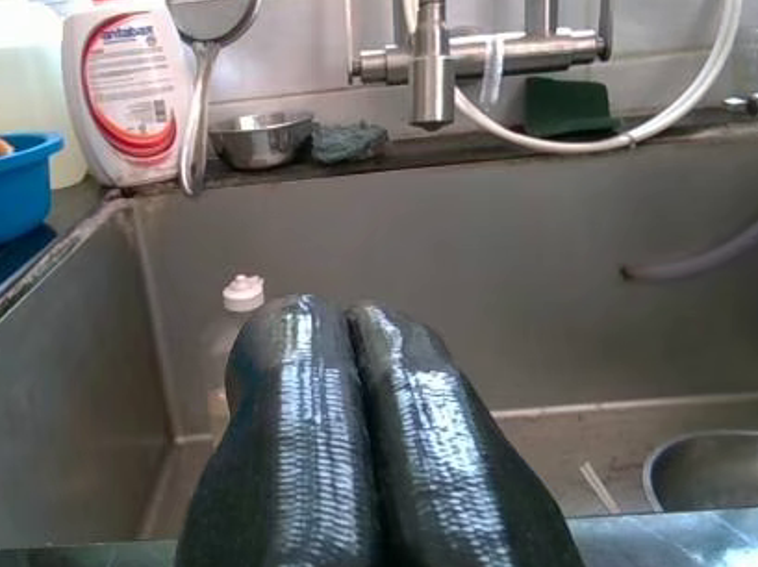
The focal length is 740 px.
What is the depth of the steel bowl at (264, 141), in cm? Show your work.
Actual span ≈ 7.3 cm
Edge pixels: (212, 141), (306, 141)
Span in pixels = 306 - 212 = 94 px
Distance = focal length × actual span / span in pixels = 740 × 7.3 / 94 = 57.5 cm
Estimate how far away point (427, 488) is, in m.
0.062
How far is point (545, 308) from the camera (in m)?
0.591
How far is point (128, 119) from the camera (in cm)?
55.2
